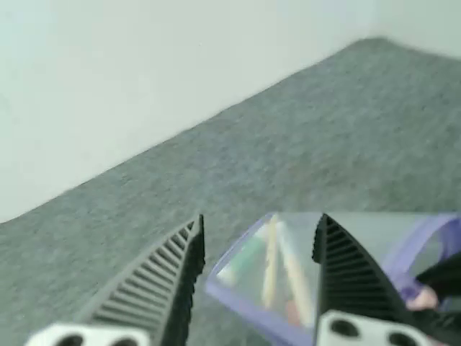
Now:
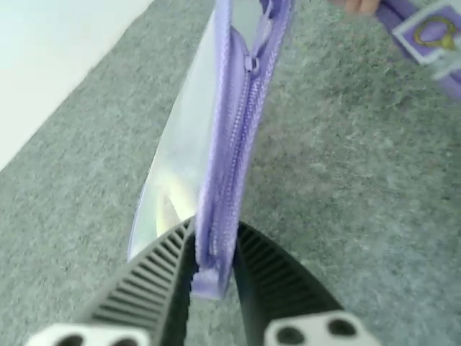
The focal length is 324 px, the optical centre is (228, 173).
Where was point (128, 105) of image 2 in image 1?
[201, 178]
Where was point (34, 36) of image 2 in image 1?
[150, 99]
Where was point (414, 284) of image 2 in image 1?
out of view
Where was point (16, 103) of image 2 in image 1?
[113, 141]
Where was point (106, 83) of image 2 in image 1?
[187, 151]
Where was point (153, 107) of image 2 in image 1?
[221, 188]
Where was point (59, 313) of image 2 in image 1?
hidden
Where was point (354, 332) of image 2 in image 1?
on the gripper
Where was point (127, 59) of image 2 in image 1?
[209, 138]
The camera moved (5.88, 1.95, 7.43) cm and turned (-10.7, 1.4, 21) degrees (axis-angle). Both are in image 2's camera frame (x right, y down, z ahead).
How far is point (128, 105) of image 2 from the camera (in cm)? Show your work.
Same point in image 1: (201, 178)
Lens distortion: small
With the camera's turn undone = (201, 178) rotated by (10.7, -1.4, -21) degrees = (185, 129)
Disparity in x = 185 − 128 = 57 px
Pixels from centre = 185 − 228 = -43 px
Depth = (focal length × move right − pixels from centre × move ahead) / disparity = (324 × 5.88 − (-43) × 7.43) / 57 = (1905.12 − (-319.49)) / 57 = 2224.61 / 57 = 39.0 cm
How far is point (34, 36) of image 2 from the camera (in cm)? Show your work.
Same point in image 1: (150, 99)
Lens distortion: small
With the camera's turn undone = (150, 99) rotated by (10.7, -1.4, -21) degrees = (103, 70)
Disparity in x = 103 − 34 = 69 px
Pixels from centre = 103 − 228 = -125 px
Depth = (focal length × move right − pixels from centre × move ahead) / disparity = (324 × 5.88 − (-125) × 7.43) / 69 = (1905.12 − (-928.75)) / 69 = 2833.87 / 69 = 41.1 cm
